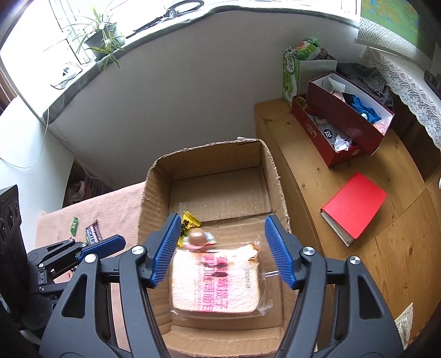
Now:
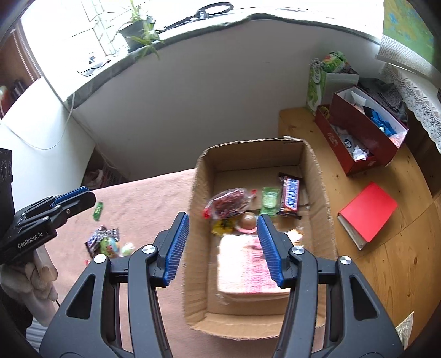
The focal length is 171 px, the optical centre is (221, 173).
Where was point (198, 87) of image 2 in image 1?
[166, 89]
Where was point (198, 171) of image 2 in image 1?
[147, 185]
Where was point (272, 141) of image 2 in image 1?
[225, 145]
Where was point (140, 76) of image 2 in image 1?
[108, 84]
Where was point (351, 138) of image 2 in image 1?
[331, 128]
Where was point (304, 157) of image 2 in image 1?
[264, 159]
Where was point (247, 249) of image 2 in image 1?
[199, 266]
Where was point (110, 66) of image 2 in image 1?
[80, 77]
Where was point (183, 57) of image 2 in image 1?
[148, 61]
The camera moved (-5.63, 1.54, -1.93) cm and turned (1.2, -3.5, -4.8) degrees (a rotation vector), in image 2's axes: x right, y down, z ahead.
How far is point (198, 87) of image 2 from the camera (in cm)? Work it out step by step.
In image 1: (166, 89)
Lens distortion: too large to triangulate
Depth ≈ 60.0 cm
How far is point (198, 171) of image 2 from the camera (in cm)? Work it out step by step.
In image 1: (147, 185)
Lens distortion: too large to triangulate
Depth ≈ 24.9 cm
